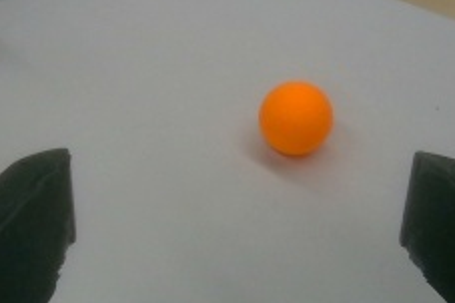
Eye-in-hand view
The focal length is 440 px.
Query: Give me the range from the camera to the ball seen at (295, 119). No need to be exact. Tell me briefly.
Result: I'd say 23 cm.
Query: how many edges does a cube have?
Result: 12 edges
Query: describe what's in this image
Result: A small, smooth orange ball sits on a plain light grey surface, with dark gripper fingers at the left and right edges.
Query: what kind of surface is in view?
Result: a plain, light grey flat surface
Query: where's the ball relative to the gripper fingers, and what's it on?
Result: on the pale surface, between the two fingers
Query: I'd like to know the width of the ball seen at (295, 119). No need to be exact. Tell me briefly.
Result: About 4 cm across.
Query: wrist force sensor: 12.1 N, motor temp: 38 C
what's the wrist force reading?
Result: The wrist force sensor reads 12.1 N.
